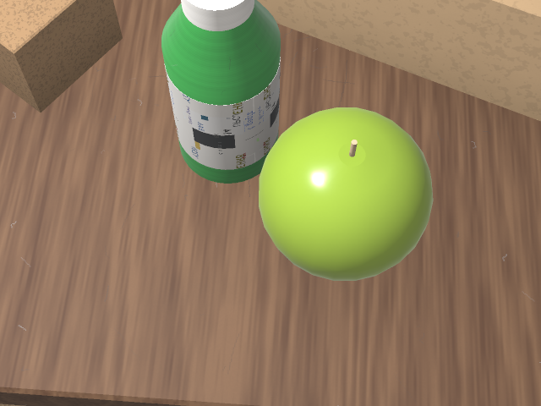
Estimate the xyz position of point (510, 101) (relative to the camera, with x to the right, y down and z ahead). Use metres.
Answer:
(0.128, -0.054, 0.446)

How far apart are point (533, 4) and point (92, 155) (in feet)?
0.760

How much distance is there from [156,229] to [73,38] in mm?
109

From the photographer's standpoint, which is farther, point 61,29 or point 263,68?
point 61,29

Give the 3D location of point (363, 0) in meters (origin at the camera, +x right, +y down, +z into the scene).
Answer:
(0.048, -0.104, 0.429)

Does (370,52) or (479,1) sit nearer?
(479,1)

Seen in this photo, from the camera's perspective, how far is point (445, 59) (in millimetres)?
440

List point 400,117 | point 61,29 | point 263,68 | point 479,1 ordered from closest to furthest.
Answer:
point 263,68 < point 479,1 < point 61,29 < point 400,117

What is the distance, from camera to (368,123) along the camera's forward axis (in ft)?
1.198

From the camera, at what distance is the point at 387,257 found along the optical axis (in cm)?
36.4

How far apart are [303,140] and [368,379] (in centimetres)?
11.5

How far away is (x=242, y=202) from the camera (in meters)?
0.427

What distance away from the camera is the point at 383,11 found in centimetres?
43.0

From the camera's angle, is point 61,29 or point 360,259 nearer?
point 360,259

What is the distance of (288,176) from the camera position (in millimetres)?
359

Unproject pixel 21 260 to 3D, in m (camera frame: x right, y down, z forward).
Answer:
(-0.123, 0.028, 0.412)

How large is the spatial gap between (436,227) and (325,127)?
0.308 ft

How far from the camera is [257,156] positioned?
41.6 cm

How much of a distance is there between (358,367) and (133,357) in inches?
4.14

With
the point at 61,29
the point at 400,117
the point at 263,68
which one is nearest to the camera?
the point at 263,68

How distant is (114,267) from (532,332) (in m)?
0.204

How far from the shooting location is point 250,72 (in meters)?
0.354

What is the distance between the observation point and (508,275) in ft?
1.344
